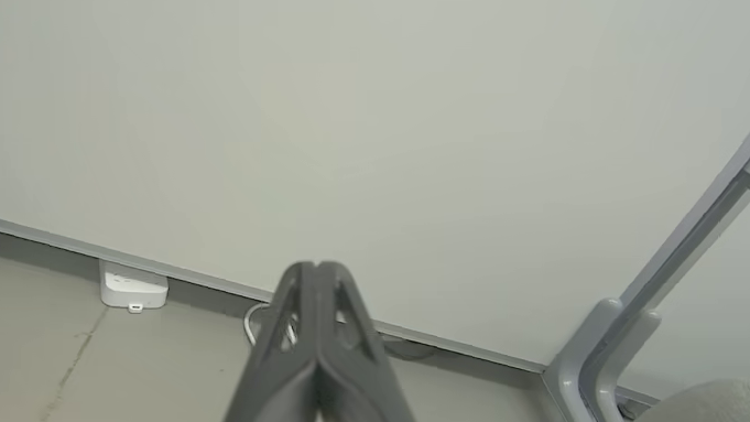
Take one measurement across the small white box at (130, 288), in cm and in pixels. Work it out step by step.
Actual size ≈ 9.6 cm
Opposite edges: (102, 281), (165, 298)
Size in the image = √((165 − 102)² + (298 − 281)²) = 65 px
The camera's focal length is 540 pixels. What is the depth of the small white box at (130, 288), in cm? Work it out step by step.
Distance = focal length × actual size ÷ size in the image = 540 × 9.6 ÷ 65 = 79.8 cm
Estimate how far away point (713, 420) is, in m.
0.562
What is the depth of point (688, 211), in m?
0.775
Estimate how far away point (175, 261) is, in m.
0.795
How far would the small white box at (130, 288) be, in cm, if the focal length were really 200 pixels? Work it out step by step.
Distance = focal length × actual size ÷ size in the image = 200 × 9.6 ÷ 65 = 29.5 cm
